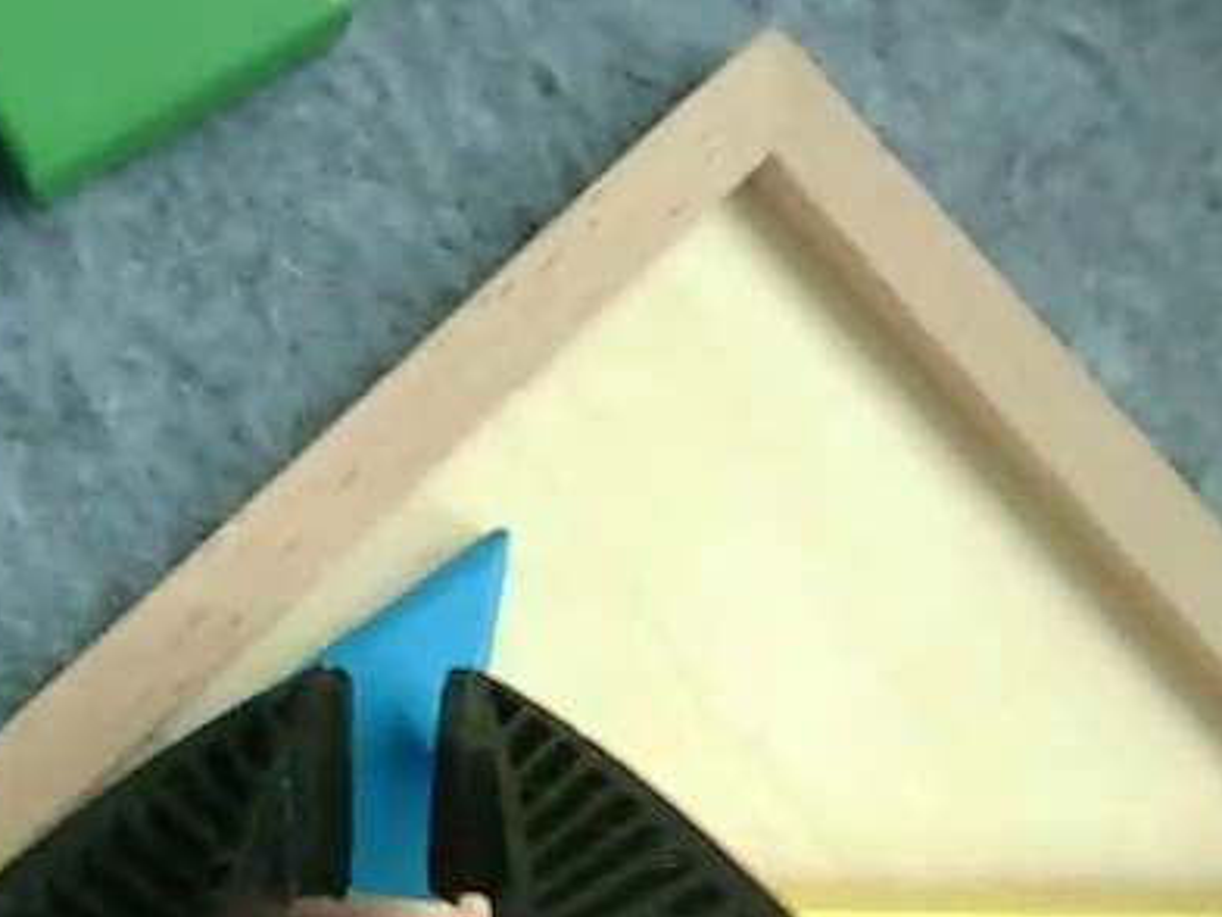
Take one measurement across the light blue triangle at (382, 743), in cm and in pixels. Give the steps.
True span ≈ 2.8 cm
Edges: (349, 887), (421, 581)
Apparent span = √((421 − 349)² + (887 − 581)²) = 314 px
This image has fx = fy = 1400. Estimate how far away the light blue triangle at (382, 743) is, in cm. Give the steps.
Distance from the camera = focal length × true span ÷ apparent span = 1400 × 2.8 ÷ 314 = 12.5 cm
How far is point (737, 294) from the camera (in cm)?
14.2
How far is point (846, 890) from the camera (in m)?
0.141
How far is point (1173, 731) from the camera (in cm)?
14.6
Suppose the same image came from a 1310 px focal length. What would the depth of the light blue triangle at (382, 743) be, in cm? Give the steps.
Distance from the camera = focal length × true span ÷ apparent span = 1310 × 2.8 ÷ 314 = 11.7 cm
